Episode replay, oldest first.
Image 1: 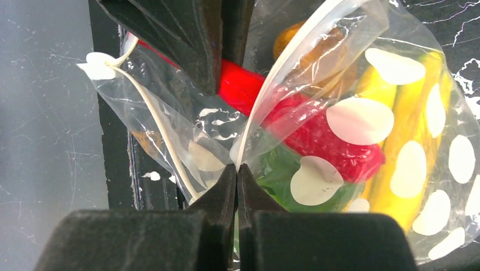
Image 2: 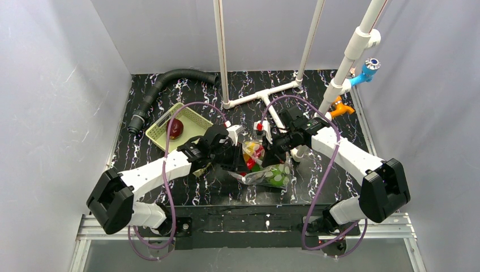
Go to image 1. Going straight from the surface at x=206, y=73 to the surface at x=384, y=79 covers 9.3 cm.
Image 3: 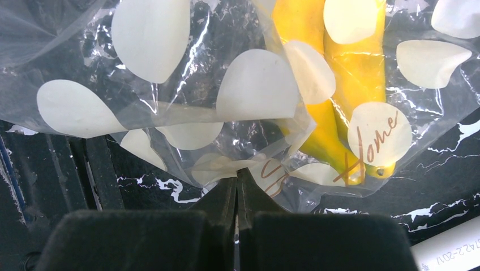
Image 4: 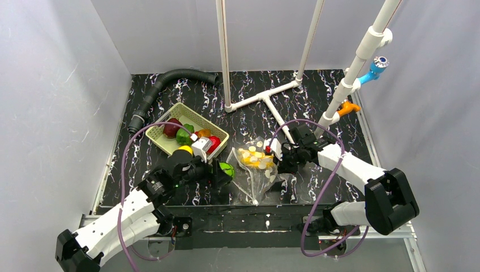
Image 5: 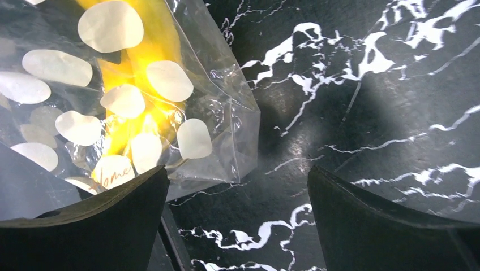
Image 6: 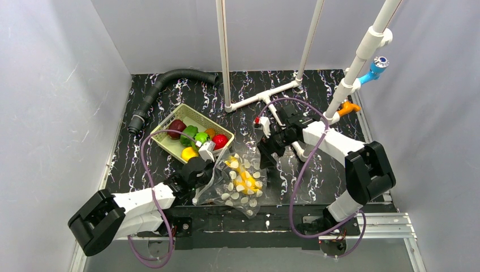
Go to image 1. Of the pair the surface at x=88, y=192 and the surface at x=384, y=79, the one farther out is the surface at x=88, y=192.
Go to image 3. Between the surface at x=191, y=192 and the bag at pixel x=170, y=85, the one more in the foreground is the bag at pixel x=170, y=85.
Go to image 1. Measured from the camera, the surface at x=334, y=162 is 12.0 cm away.
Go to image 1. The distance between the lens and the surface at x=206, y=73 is 14.2 cm.
